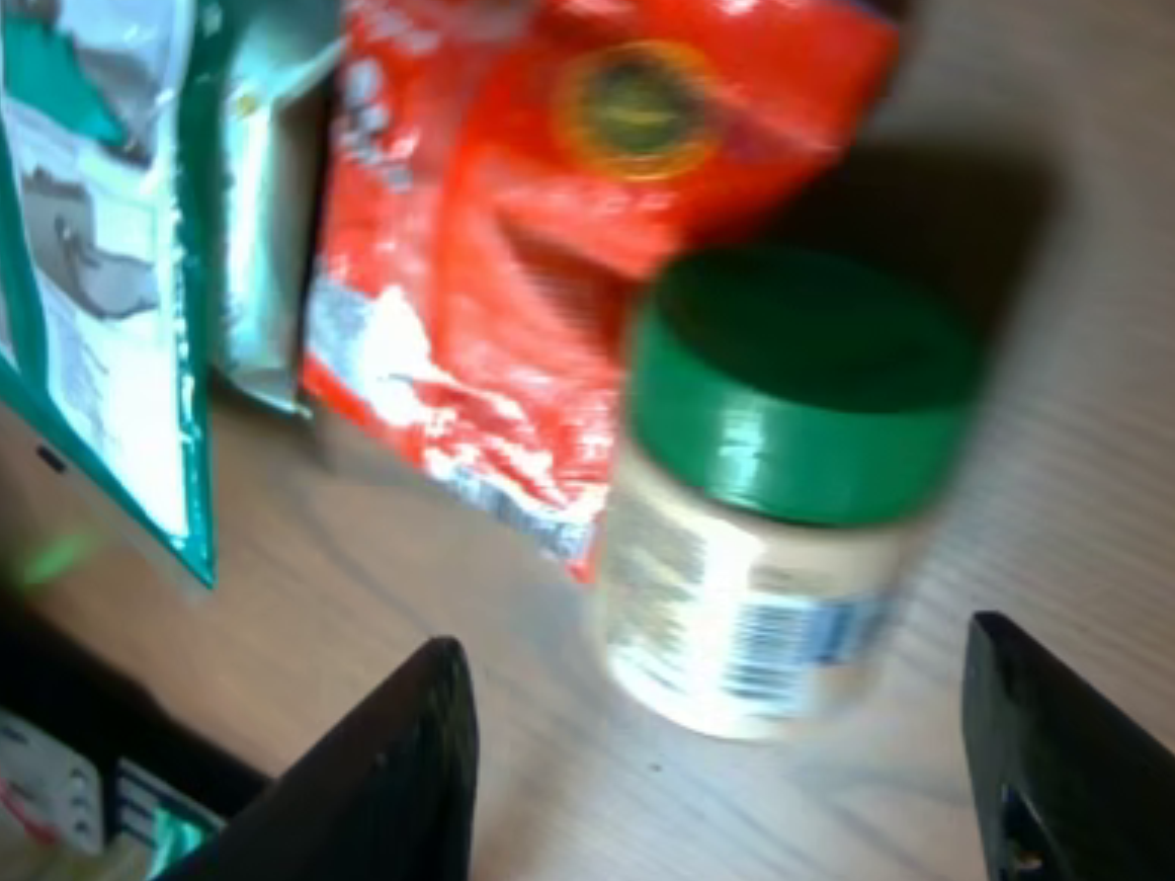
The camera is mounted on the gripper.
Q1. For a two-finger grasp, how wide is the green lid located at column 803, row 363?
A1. 6.1 centimeters

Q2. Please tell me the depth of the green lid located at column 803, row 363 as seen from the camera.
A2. 17.5 centimeters

